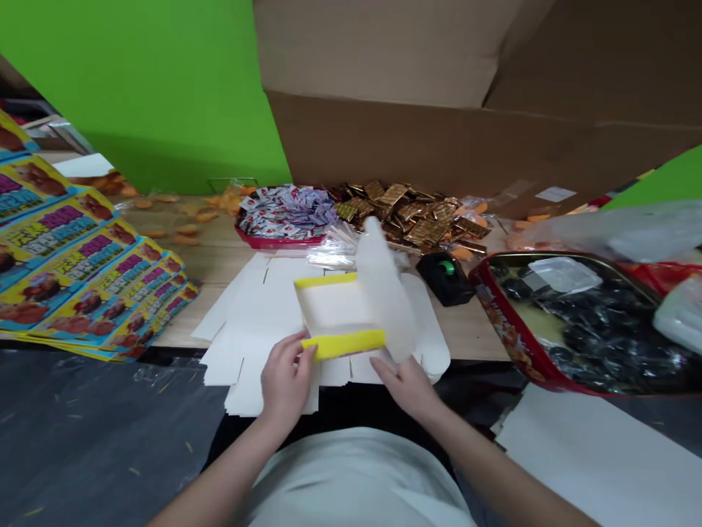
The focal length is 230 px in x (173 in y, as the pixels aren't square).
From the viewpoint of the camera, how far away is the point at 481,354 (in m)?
0.445

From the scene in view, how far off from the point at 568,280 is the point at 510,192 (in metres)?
0.330

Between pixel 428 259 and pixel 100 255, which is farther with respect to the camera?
pixel 428 259

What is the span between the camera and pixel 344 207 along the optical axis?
0.611 metres

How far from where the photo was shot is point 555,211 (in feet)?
2.278

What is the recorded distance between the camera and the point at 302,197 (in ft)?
2.163

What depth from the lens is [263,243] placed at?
570 mm

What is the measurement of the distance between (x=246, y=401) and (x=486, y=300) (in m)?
0.521

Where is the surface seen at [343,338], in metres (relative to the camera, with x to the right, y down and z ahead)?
(-0.012, 0.153, 0.354)

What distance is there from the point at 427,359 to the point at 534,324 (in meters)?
0.293

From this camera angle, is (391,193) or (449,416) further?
(391,193)

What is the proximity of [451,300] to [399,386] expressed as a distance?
0.852 feet

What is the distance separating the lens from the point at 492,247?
2.164 ft

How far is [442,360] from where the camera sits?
0.416 m

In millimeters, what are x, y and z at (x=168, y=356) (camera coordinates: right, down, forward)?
(-773, 521, 940)

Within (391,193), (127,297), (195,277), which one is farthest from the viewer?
(391,193)

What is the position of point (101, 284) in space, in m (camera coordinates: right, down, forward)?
(-0.337, 0.038, 0.297)

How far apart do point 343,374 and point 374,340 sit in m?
0.105

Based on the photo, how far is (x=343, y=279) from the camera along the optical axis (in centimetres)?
50.6

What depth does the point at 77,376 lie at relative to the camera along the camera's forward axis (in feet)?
3.216

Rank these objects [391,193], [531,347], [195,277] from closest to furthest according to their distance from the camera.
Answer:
1. [531,347]
2. [195,277]
3. [391,193]

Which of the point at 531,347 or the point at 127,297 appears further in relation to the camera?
the point at 531,347

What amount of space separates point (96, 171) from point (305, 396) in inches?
37.21
